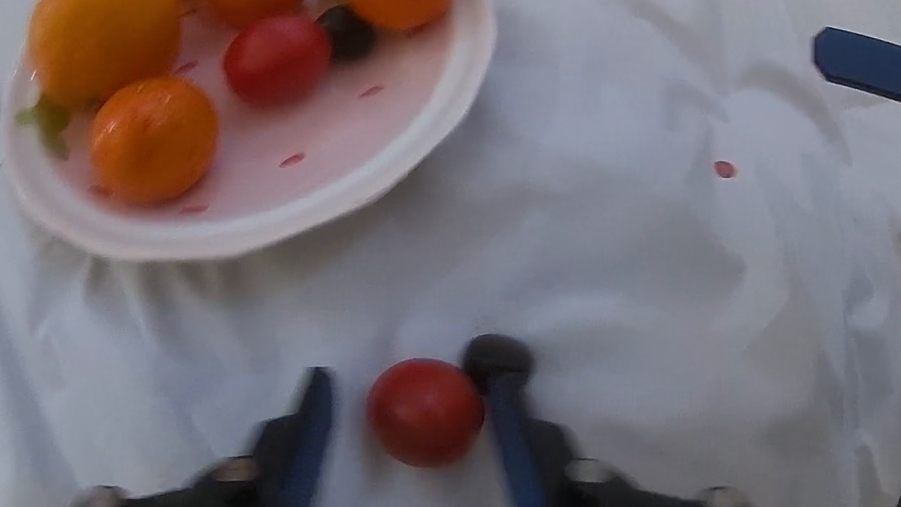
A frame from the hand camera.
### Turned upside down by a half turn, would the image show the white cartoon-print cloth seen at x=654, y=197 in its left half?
Yes.

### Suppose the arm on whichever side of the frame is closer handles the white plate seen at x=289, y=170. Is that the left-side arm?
Yes.

